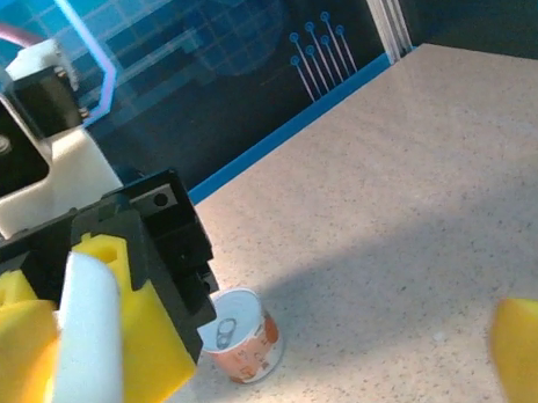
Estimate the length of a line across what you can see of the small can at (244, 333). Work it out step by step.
Physical size ≈ 6.8 cm
Edge pixels: (215, 361), (267, 312)
Apparent size = √((267 - 215)² + (361 - 312)²) = 71 px
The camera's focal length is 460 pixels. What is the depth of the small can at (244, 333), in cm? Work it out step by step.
Distance = focal length × physical size / apparent size = 460 × 6.8 / 71 = 44.1 cm
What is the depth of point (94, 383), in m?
0.086
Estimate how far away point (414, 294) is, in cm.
45.6
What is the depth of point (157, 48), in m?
0.747
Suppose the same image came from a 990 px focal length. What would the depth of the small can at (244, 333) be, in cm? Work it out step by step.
Distance = focal length × physical size / apparent size = 990 × 6.8 / 71 = 94.8 cm
